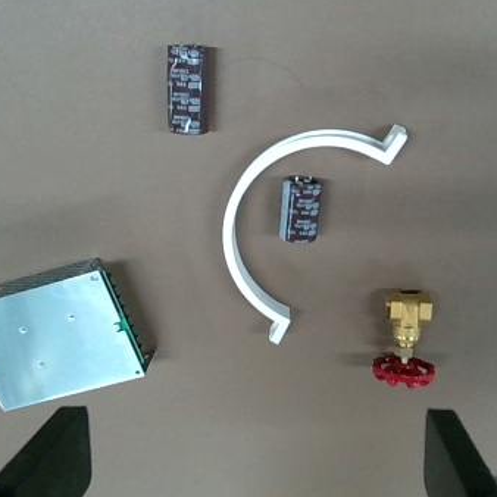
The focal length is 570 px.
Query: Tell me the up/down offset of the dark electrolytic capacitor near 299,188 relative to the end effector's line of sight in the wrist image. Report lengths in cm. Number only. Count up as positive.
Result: 6.5
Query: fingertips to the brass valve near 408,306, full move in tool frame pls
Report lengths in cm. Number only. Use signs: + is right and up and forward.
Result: [10.3, -3.1, 29.4]
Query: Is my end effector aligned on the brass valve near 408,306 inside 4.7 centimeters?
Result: no
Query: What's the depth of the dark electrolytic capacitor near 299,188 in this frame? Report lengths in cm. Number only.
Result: 42.4
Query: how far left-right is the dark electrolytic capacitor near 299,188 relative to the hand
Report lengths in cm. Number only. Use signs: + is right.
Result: 1.4
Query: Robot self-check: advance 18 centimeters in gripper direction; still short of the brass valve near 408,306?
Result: yes
